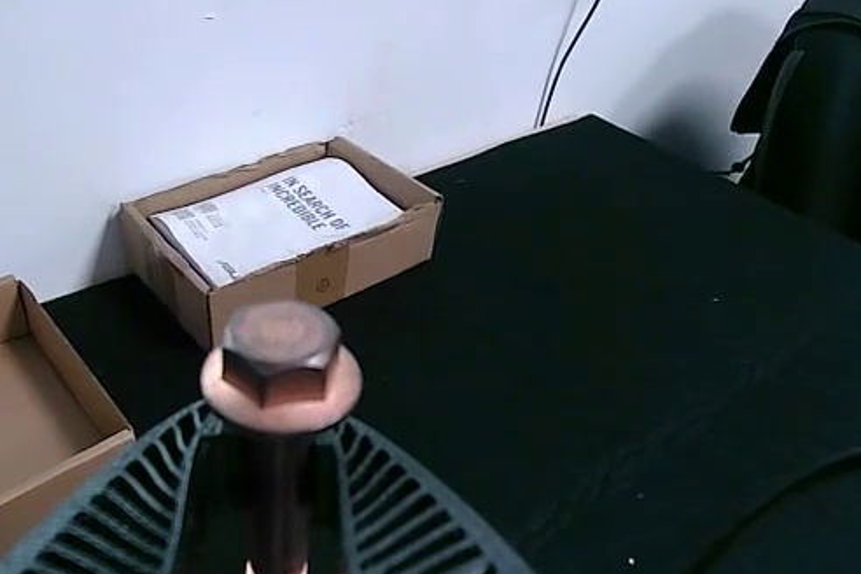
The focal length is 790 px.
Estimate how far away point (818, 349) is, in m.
0.498
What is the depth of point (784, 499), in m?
0.411
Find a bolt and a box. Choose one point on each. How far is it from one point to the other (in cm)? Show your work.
Bolt: pixel (279, 343), depth ~ 11.7 cm
Box: pixel (345, 268), depth ~ 51.2 cm
Difference in the image plane ~ 3.6 cm
Depth difference = 51.2 - 11.7 = 39.5 cm
Total distance = sqrt(difference in the image plane**2 + depth difference**2) = sqrt(3.6**2 + 39.5**2) = 39.7 cm
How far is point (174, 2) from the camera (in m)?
0.468
